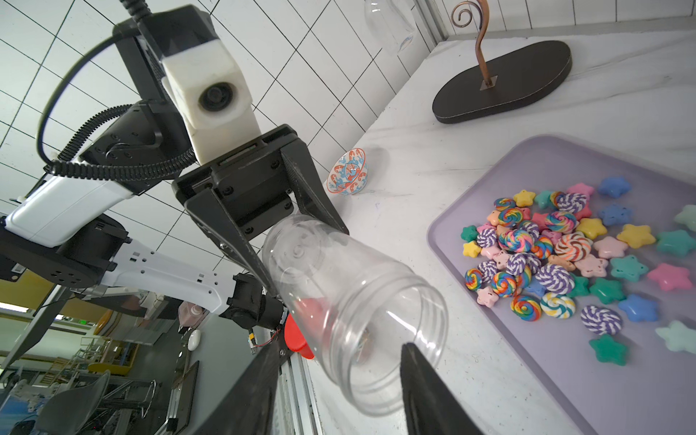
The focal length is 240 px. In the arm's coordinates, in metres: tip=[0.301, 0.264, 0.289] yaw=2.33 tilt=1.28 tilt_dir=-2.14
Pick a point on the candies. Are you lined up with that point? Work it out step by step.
Candies: at (558, 256)
Spot straight below the gripper: (504, 418)
Gap right in the image: about 0.111 m
Gap up in the image: about 0.126 m
Image right, in the arm's axes = (cos(yaw), sin(yaw)) = (cos(2.33), sin(2.33)) = (-0.688, 0.725)
Image up, in the arm's axes = (-sin(yaw), cos(yaw)) = (-0.725, -0.688)
Move = gap right * image right + gap up * image up = 0.111 * (-0.688, 0.725) + 0.126 * (-0.725, -0.688) = (-0.168, -0.006) m
New position = tip + move = (0.301, 0.264) + (-0.168, -0.006) = (0.133, 0.258) m
Length of the move = sqrt((-0.168)^2 + (-0.006)^2) = 0.168 m
Lined up (within 0.02 m)? 0.168 >= 0.02, so no
